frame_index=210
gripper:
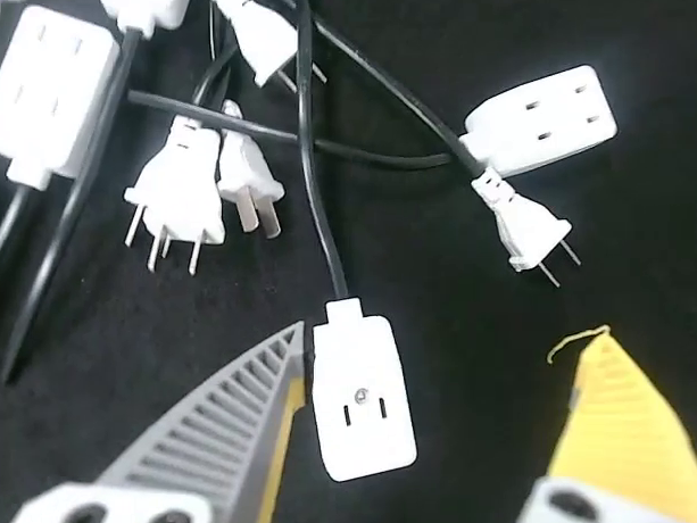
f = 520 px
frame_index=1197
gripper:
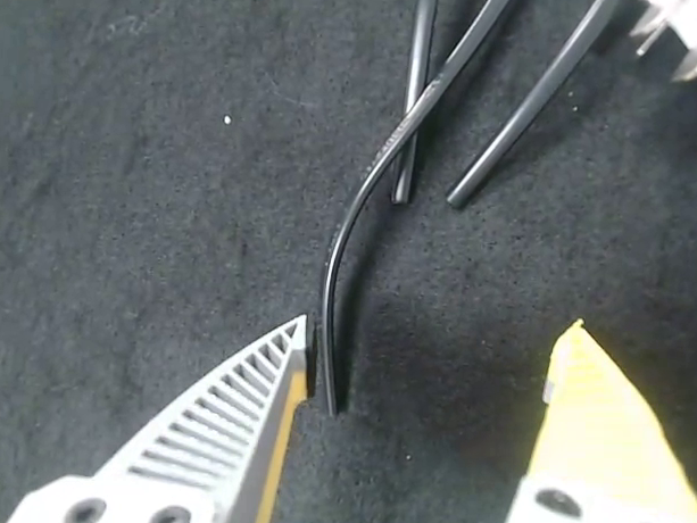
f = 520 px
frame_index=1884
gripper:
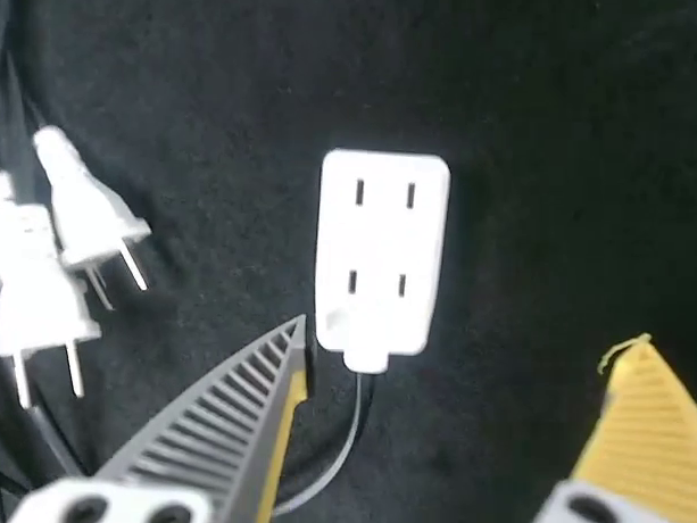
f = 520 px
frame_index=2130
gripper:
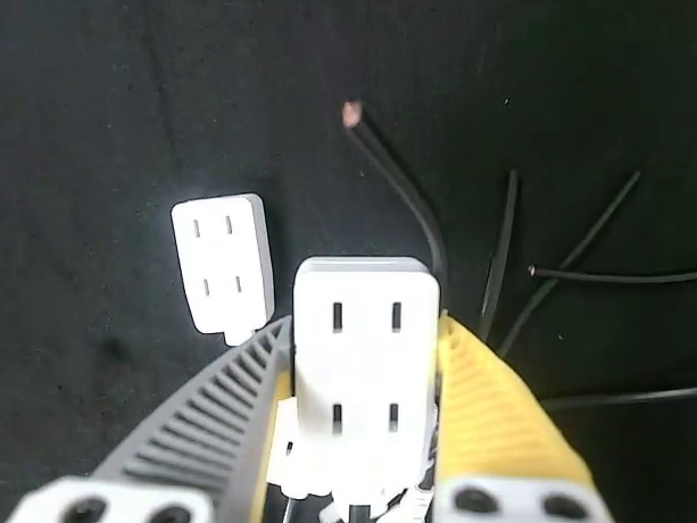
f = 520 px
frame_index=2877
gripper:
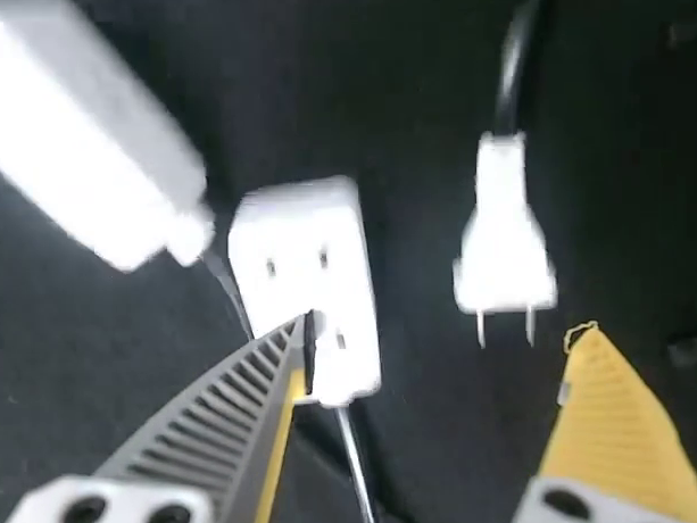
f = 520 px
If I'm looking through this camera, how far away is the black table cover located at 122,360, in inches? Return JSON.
{"result_in": 5.8}
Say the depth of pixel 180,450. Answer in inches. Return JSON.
{"result_in": 3.3}
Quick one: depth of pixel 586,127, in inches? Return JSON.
{"result_in": 4.7}
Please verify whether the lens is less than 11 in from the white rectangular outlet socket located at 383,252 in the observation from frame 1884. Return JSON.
{"result": true}
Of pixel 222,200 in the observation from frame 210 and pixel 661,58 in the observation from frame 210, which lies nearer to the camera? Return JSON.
{"result": "pixel 222,200 in the observation from frame 210"}
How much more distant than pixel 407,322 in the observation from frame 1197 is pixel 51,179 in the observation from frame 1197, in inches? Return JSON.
{"result_in": 1.2}
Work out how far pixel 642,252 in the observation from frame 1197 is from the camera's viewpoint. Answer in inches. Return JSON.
{"result_in": 4.9}
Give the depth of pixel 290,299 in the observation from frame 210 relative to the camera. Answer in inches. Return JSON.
{"result_in": 7.5}
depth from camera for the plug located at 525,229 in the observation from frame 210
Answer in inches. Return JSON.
{"result_in": 7.5}
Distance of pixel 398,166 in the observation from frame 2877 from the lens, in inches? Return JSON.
{"result_in": 4.9}
